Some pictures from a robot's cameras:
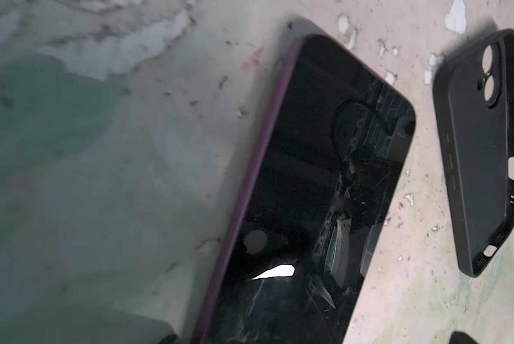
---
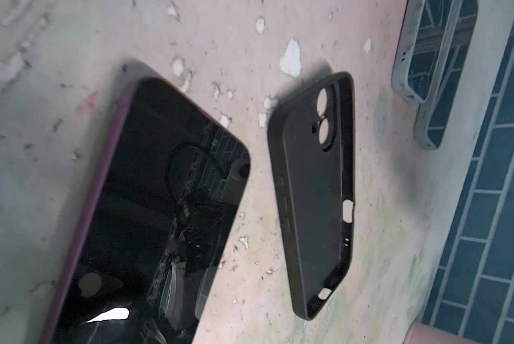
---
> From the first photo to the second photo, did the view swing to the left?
no
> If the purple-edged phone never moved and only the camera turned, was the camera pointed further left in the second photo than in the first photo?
no
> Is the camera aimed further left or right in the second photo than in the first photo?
right
